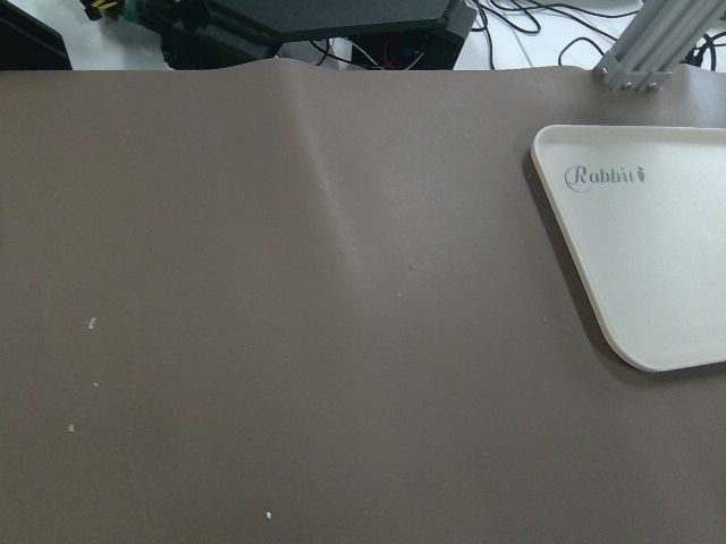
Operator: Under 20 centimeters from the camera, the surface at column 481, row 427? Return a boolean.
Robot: false
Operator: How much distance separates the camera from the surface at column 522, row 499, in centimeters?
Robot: 31.8 centimeters
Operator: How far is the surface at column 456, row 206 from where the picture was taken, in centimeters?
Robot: 41.0 centimeters
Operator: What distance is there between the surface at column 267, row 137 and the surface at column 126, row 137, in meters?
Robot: 0.098 meters
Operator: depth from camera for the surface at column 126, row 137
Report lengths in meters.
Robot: 0.371 meters
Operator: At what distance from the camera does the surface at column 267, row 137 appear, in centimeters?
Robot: 39.9 centimeters
